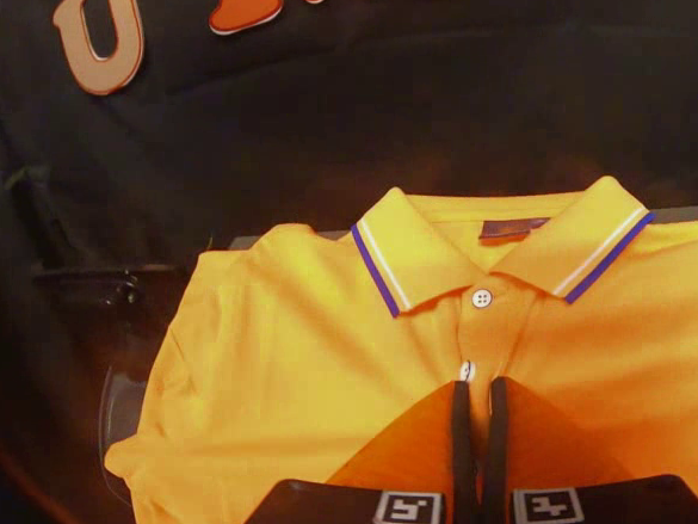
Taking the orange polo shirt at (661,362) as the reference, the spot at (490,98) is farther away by fourteen inches.
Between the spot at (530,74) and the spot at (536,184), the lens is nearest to the spot at (530,74).
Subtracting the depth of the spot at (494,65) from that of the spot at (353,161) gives seven inches.
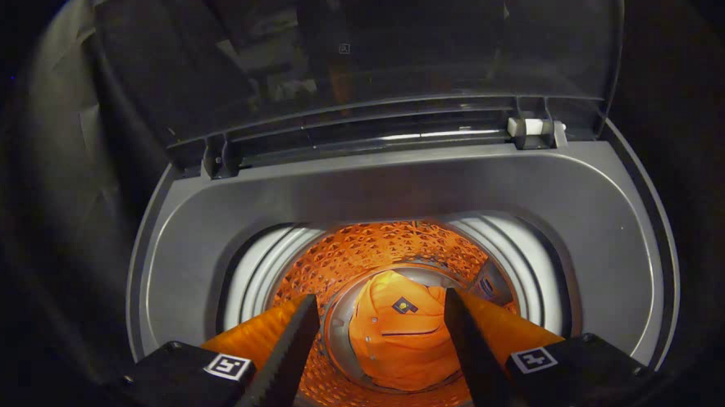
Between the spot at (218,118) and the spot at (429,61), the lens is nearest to the spot at (429,61).
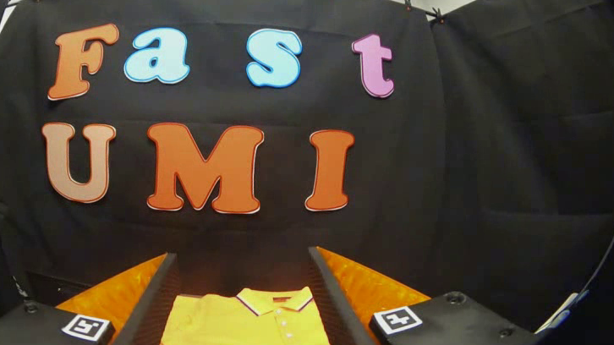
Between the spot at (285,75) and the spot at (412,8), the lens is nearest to the spot at (285,75).
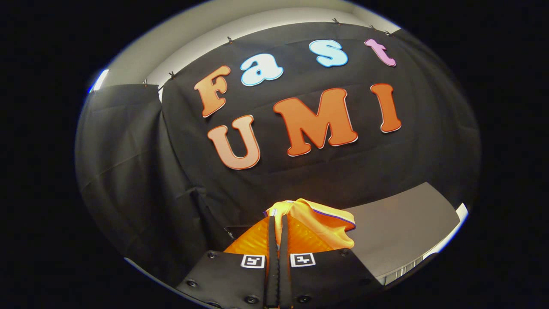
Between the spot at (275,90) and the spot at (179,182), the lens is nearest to the spot at (275,90).
